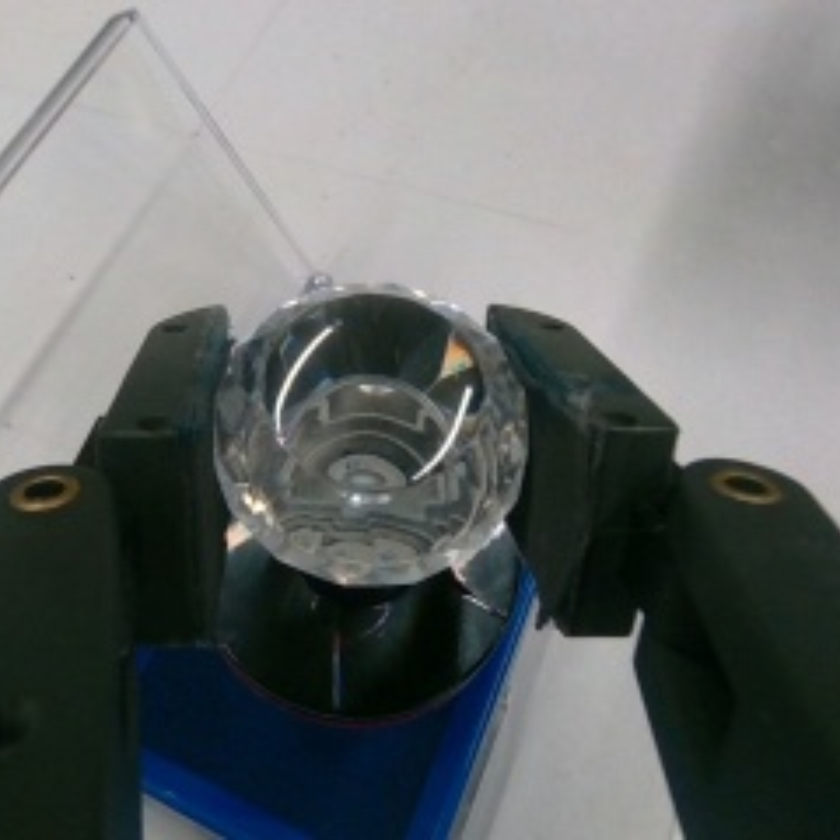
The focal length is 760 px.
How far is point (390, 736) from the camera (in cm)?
16.1
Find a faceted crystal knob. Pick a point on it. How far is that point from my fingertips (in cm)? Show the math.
Where the fingertips would meet: pixel (353, 388), depth ≈ 10.8 cm
Faceted crystal knob: pixel (372, 446), depth ≈ 9.6 cm
Ahead = object depth - fingertip depth = 9.6 - 10.8 = -1.2 cm
Right of the fingertips ≈ 0.2 cm
Down from the fingertips ≈ 0.8 cm
Straight-line distance = sqrt(ahead^2 + right^2 + down^2) = sqrt((-1.2)^2 + 0.2^2 + 0.8^2) = 1.5 cm
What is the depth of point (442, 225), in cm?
23.6
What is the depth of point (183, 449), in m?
0.078
